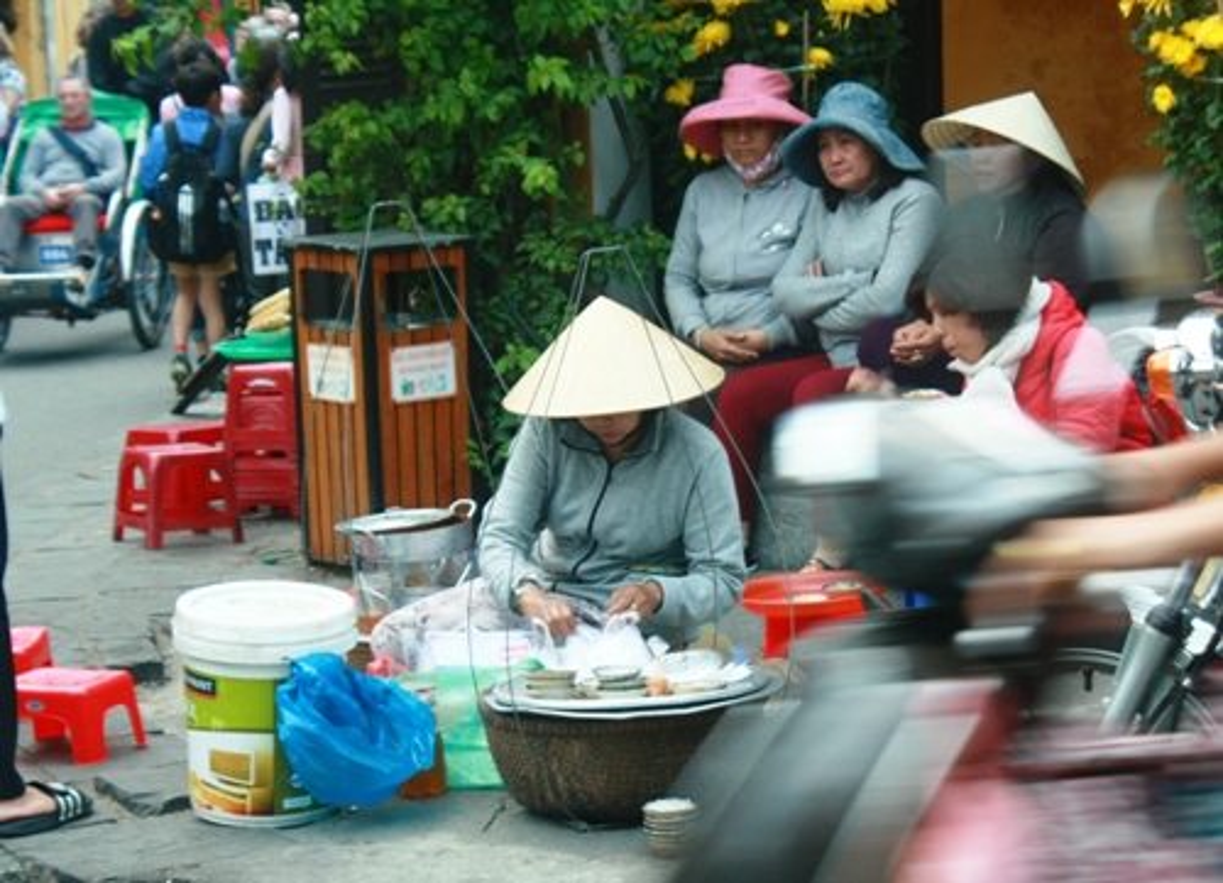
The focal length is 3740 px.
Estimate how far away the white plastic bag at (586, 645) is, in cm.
929.7
